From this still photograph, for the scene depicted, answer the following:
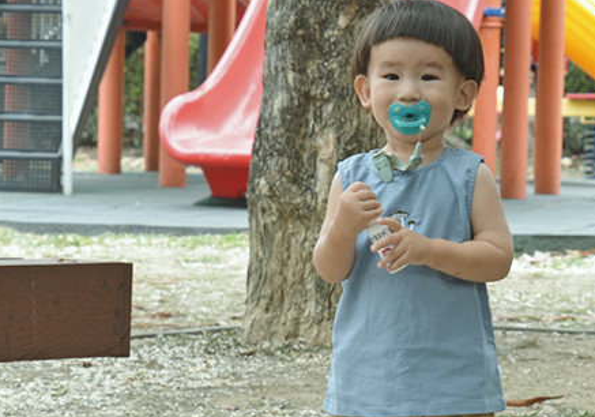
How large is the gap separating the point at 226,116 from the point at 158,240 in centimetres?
337

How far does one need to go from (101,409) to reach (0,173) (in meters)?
13.0

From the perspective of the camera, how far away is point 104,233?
58.8 ft

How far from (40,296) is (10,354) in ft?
0.32

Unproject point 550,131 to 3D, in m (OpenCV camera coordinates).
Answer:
(1.85, -0.56, 23.36)

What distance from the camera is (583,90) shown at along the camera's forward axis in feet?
119

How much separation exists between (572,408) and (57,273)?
5699 mm

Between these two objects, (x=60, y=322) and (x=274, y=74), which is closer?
(x=60, y=322)

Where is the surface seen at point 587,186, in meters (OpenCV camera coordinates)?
(2.40, -0.19, 26.45)

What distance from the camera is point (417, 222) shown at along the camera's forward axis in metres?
5.37

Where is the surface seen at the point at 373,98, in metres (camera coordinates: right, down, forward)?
(0.13, -0.19, 5.42)

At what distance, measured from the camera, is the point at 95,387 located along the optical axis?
10.4 metres

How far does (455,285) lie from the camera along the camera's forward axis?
211 inches

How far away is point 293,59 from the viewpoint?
37.6 ft

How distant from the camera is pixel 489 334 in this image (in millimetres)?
5460

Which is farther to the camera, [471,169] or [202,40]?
[202,40]

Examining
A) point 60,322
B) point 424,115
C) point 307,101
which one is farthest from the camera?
point 307,101

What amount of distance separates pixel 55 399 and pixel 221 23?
16014mm

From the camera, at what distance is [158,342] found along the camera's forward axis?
38.9ft

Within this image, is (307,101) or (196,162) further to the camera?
(196,162)

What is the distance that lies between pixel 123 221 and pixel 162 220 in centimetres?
45

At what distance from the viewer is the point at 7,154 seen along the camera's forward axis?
22314mm

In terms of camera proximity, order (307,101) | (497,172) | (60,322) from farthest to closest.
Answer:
(497,172)
(307,101)
(60,322)
